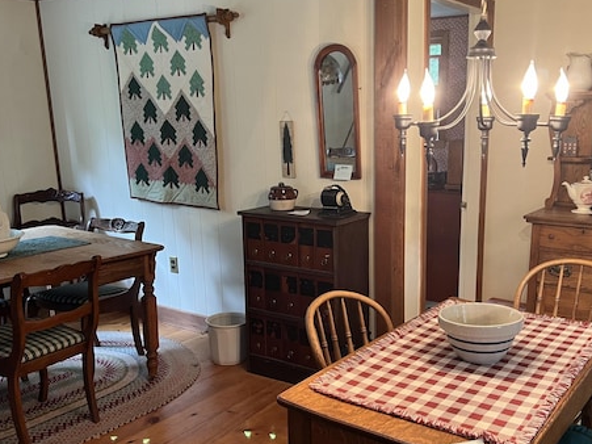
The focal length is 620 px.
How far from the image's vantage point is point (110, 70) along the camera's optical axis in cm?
446

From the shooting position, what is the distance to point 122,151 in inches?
178

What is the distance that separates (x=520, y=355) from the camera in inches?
71.6

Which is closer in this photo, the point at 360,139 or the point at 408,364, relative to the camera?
the point at 408,364

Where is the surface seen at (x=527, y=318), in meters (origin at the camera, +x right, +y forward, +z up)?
(0.84, 2.16, -0.35)

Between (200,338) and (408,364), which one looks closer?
(408,364)

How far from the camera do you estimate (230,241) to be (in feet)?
13.1

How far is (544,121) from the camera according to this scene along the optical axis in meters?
3.54

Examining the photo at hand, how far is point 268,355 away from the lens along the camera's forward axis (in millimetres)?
3438

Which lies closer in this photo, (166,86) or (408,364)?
(408,364)

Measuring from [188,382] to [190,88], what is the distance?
5.92 ft

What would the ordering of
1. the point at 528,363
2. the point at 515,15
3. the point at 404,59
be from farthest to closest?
the point at 515,15 > the point at 404,59 > the point at 528,363

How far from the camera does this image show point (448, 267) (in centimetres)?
434

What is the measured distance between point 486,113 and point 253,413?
6.56 feet

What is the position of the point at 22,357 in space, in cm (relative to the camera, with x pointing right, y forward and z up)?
(-115, 267, -58)

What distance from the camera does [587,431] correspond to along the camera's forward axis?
1.85m

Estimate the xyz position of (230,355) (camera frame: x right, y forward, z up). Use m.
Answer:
(-0.39, 3.66, -0.79)

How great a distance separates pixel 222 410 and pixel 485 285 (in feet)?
6.37

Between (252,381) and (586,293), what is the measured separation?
1844 millimetres

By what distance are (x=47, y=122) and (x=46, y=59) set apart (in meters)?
0.47

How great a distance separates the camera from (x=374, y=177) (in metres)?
3.21

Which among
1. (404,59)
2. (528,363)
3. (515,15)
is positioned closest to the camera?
(528,363)

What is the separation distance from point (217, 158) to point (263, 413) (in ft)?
5.39
